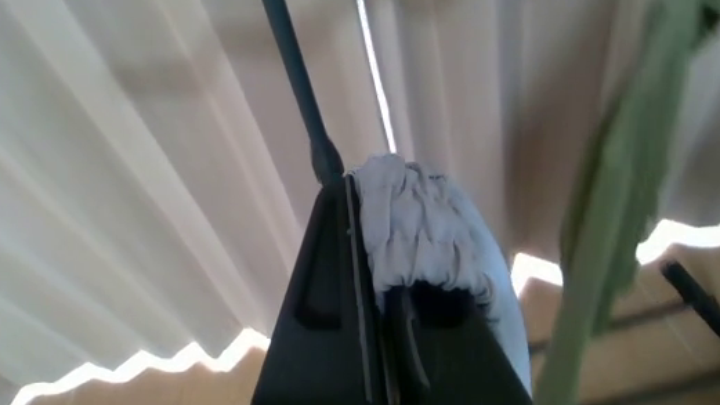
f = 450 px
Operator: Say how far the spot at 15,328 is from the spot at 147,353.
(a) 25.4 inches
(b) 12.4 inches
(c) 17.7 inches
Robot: b
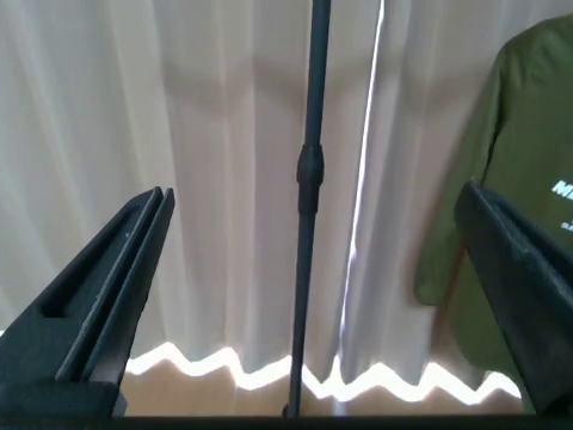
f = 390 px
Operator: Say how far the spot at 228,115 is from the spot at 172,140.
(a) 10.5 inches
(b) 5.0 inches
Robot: b
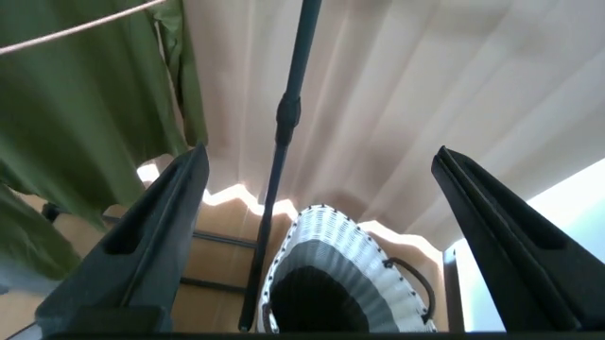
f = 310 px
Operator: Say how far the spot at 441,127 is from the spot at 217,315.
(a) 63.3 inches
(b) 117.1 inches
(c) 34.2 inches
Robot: c
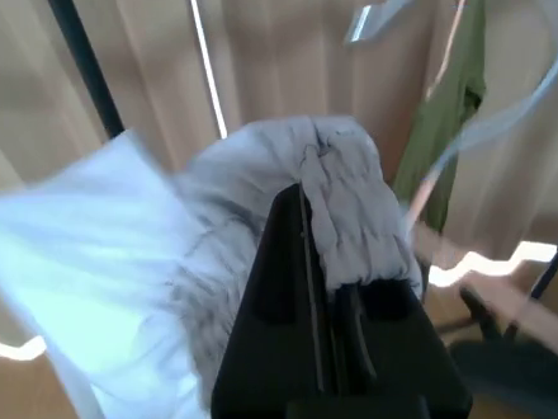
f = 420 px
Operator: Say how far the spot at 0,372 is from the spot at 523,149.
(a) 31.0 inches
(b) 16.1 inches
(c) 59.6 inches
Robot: c
